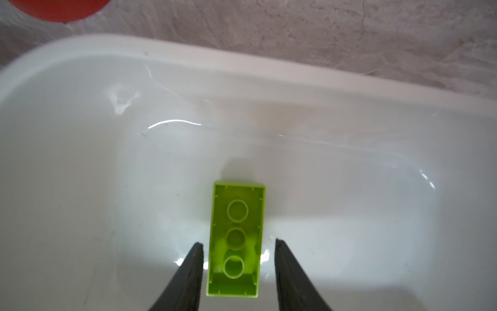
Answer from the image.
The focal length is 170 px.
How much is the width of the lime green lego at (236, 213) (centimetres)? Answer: 3.0 centimetres
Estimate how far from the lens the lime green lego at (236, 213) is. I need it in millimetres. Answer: 104 millimetres
